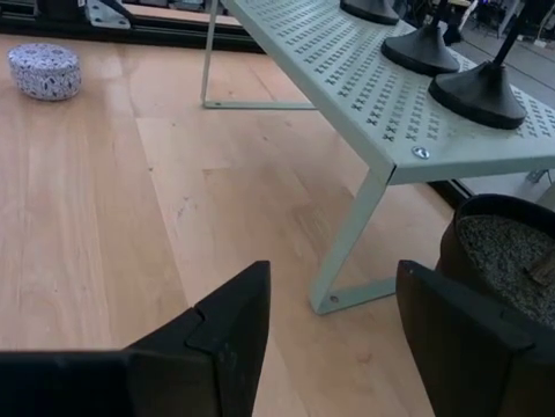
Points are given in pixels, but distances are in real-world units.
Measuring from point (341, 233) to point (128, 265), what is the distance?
15.1 cm

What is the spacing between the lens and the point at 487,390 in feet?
0.20

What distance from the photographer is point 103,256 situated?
0.27 m

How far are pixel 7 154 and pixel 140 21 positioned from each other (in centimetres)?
33.4

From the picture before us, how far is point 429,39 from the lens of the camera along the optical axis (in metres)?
0.30

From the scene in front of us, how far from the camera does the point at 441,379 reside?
0.256ft

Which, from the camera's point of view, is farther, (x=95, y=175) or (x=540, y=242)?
(x=95, y=175)

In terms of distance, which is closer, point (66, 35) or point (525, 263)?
point (525, 263)

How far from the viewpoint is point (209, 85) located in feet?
1.66

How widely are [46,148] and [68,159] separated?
0.95 inches

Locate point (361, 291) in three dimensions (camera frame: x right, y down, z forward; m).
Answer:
(0.066, 0.065, 0.291)

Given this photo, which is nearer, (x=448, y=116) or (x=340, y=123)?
(x=340, y=123)

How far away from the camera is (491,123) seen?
0.775 feet

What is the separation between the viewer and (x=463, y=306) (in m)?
0.07

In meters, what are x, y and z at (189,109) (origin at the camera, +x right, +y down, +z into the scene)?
(-0.103, -0.116, 0.447)

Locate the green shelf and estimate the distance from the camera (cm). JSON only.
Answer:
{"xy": [387, 86], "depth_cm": 25.4}

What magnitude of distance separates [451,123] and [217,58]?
0.44 meters

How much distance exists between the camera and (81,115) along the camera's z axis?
1.284 feet
